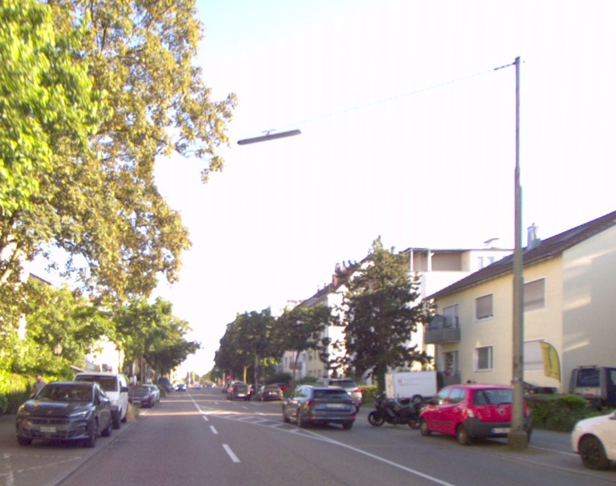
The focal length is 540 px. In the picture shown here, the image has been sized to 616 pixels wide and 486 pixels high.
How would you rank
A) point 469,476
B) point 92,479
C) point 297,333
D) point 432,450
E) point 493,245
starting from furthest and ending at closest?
point 493,245
point 297,333
point 432,450
point 469,476
point 92,479

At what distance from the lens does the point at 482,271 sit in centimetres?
4185

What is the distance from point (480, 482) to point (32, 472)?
7.82m

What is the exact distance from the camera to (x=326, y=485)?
793 centimetres

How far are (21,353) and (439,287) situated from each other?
1336 inches

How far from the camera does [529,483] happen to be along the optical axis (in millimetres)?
9255

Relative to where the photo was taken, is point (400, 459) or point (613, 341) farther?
point (613, 341)

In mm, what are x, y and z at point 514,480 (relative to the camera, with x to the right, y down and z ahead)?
(3447, 4053, 9512)

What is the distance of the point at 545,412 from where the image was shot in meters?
17.9

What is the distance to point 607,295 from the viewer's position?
100 ft

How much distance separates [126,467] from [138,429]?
8.45m

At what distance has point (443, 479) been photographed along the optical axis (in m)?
9.05

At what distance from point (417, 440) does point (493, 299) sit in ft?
72.1

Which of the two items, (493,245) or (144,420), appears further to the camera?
(493,245)

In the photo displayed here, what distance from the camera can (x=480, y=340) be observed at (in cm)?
3657

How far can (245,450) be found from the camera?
11.9 metres

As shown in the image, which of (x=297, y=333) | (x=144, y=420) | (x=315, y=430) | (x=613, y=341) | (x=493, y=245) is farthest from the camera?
(x=493, y=245)

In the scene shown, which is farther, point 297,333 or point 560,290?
point 297,333

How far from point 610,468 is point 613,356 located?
2196 cm

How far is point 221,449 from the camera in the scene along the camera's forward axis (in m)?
11.9

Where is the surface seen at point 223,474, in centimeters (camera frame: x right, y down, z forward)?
(-142, 394, 869)

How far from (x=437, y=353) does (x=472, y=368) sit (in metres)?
4.73

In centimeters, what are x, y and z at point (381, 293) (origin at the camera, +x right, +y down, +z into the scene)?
(425, 333, 3608)
